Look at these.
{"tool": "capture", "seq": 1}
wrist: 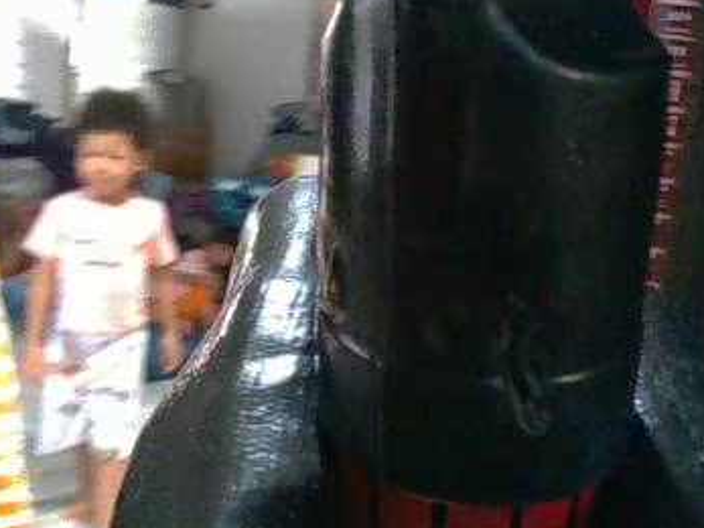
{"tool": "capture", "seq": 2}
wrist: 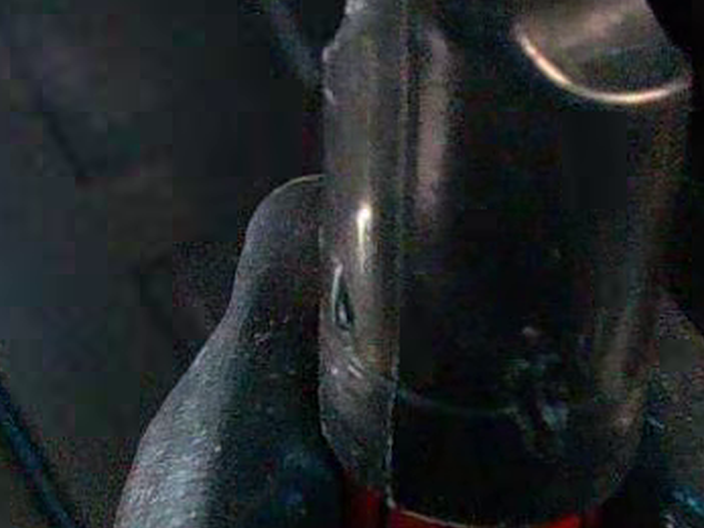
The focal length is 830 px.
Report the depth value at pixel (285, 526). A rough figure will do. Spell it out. Six centimetres.
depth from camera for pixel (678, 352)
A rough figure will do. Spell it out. Seven centimetres.
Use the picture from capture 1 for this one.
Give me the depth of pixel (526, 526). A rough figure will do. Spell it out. Six centimetres.
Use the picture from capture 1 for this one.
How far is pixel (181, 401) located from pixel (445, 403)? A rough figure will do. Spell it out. Two centimetres.
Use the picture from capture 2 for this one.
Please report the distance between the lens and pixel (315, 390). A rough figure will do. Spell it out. Seven centimetres.
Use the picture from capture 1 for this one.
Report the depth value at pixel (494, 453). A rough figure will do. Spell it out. Six centimetres.
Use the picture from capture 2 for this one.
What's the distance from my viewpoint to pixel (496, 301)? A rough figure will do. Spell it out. Five centimetres.
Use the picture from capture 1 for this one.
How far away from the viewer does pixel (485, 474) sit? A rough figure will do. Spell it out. Six centimetres.
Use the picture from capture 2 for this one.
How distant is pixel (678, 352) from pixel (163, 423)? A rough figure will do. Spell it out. Four centimetres.
